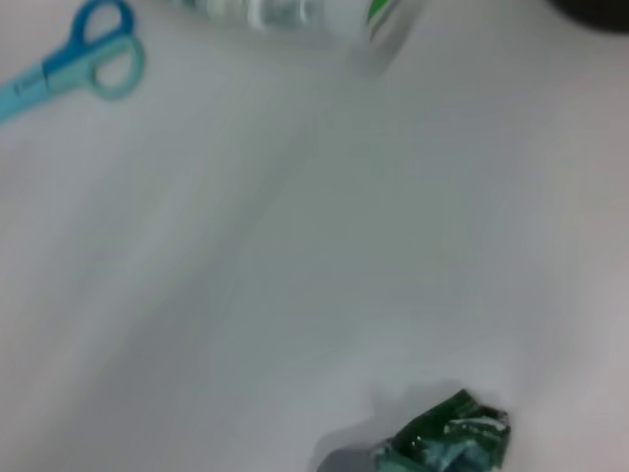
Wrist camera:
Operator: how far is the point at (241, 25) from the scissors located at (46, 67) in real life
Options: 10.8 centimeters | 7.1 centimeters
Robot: 10.8 centimeters
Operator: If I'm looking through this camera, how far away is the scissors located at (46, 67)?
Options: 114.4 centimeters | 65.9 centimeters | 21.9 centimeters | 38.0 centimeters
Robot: 38.0 centimeters
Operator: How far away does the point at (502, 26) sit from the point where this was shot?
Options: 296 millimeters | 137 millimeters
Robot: 296 millimeters
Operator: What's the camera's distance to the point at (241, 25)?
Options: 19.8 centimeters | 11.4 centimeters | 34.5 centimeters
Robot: 34.5 centimeters
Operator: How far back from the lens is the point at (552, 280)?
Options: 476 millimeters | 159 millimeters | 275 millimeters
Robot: 275 millimeters
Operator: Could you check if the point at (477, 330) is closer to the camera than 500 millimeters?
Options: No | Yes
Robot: Yes
